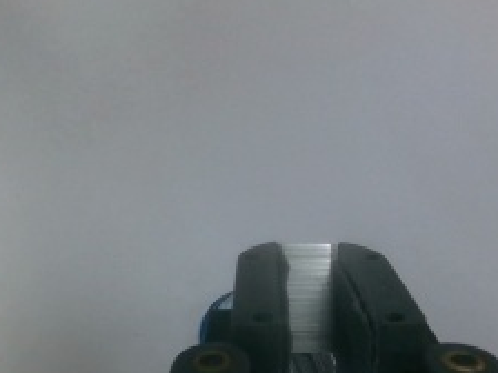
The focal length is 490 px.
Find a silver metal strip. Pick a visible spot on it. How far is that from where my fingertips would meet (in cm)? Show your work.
Where the fingertips would meet: at (302, 282), depth ≈ 11.2 cm
Silver metal strip: at (305, 307), depth ≈ 10.2 cm
Ahead = object depth - fingertip depth = 10.2 - 11.2 = -1.0 cm
Right of the fingertips ≈ 0.0 cm
Down from the fingertips ≈ 0.5 cm
Straight-line distance = sqrt(ahead^2 + right^2 + down^2) = sqrt((-1.0)^2 + 0.0^2 + 0.5^2) = 1.1 cm
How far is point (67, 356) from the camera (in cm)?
15.7
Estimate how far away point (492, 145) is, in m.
0.190
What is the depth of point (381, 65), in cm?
20.9
